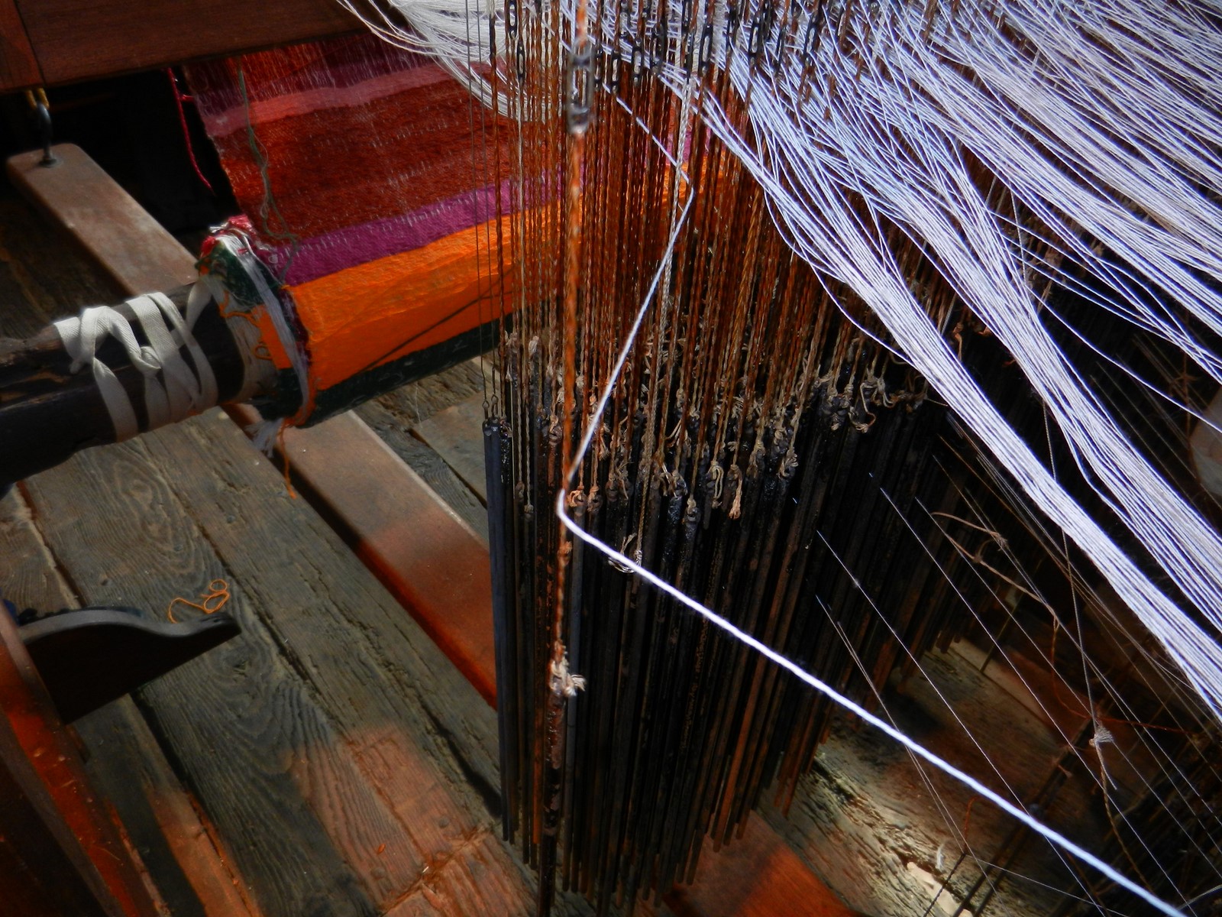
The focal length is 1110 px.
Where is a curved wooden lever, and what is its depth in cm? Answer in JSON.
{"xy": [113, 652], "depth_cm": 105.8}
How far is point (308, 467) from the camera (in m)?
1.268
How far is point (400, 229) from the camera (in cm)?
101.4
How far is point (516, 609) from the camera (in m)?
0.842
